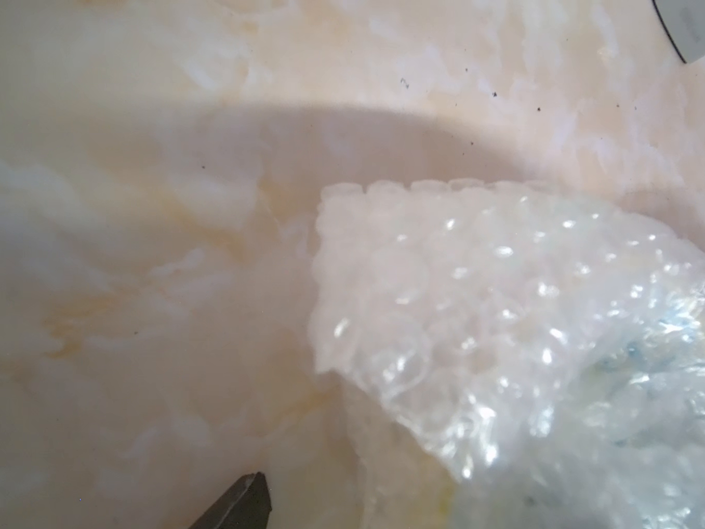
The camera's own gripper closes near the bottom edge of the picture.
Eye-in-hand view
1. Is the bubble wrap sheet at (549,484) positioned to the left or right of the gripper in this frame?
right
